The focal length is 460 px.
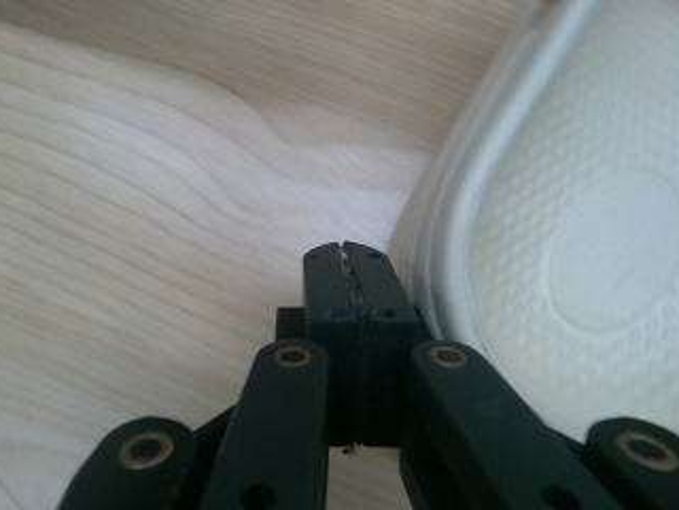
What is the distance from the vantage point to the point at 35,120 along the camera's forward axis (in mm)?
149

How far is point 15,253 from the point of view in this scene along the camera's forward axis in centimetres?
13.9

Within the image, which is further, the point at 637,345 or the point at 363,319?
the point at 637,345

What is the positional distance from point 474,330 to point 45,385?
12.2cm

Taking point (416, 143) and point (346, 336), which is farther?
point (416, 143)

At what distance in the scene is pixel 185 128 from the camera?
0.482 feet

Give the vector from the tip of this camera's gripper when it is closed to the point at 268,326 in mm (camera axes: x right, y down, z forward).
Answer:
(-21, 14, 20)

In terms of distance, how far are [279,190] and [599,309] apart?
9.0 cm

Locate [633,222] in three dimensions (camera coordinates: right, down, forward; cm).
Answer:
(6.7, -0.8, 11.1)

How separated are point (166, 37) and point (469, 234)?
4.83 inches

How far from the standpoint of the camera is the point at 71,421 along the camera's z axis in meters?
0.128

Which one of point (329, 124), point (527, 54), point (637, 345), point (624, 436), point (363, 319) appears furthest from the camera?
point (329, 124)

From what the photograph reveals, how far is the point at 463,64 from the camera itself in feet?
0.490

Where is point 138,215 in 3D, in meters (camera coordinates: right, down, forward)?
(-0.063, -0.012, 0.141)

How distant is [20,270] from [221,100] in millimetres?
84

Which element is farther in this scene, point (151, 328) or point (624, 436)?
point (151, 328)

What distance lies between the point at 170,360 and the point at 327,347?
0.238ft

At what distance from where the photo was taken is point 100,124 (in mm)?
148

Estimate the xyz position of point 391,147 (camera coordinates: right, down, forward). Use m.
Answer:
(0.016, -0.033, 0.144)

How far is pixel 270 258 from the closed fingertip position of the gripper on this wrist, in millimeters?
33

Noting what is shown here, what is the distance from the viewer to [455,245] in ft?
0.351

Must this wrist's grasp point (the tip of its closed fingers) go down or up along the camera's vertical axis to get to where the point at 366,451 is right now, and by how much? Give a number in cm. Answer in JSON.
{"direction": "down", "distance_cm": 4.6}

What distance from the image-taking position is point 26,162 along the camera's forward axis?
0.146 metres

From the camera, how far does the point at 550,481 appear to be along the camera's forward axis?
0.050 meters

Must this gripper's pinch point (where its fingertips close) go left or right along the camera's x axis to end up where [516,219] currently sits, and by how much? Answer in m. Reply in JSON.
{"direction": "right", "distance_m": 0.043}

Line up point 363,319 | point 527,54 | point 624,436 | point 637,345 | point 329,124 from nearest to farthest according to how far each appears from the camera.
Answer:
point 624,436 < point 363,319 < point 637,345 < point 527,54 < point 329,124

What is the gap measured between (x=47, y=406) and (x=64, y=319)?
0.026 m
